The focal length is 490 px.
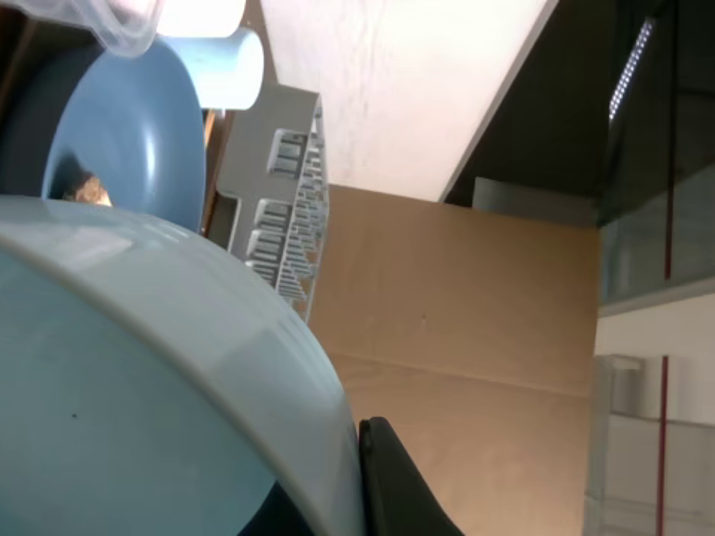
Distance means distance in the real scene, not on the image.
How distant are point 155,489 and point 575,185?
1211mm

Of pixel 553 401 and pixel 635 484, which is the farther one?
pixel 635 484

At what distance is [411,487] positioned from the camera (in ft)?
0.211

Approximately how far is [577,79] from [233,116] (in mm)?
615

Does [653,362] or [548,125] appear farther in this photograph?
[653,362]

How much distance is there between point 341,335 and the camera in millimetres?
1135

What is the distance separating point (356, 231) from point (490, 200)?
34.3cm

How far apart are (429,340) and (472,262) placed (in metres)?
0.216

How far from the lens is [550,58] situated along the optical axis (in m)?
0.790

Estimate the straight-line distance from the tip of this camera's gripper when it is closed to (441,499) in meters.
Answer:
1.097

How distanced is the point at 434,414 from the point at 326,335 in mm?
304

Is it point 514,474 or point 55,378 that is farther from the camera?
point 514,474

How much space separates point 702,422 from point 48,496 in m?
2.922

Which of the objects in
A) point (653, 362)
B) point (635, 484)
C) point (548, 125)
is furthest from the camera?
point (635, 484)

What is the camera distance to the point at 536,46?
0.730 meters

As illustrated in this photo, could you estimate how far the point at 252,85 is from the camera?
1.190 ft

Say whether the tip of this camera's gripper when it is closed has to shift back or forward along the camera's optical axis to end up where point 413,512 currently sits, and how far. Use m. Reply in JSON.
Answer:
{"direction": "back", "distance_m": 0.036}

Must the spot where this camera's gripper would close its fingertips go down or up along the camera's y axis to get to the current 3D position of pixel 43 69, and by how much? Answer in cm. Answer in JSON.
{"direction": "up", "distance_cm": 13.1}

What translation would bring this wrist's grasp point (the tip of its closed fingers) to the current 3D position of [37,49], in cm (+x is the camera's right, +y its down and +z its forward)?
(-15.2, -14.0, 13.4)

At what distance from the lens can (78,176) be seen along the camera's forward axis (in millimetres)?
293

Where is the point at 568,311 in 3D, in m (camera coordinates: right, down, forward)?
(0.498, 0.104, 1.149)

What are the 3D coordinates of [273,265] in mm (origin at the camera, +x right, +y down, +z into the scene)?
(-101, -3, 577)

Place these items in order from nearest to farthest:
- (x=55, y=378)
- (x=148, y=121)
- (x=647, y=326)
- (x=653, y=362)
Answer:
(x=55, y=378) < (x=148, y=121) < (x=647, y=326) < (x=653, y=362)

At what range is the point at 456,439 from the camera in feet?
3.582

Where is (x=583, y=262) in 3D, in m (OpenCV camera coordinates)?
(0.543, -0.013, 1.172)

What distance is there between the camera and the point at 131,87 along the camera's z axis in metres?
0.311

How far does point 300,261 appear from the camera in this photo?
890mm
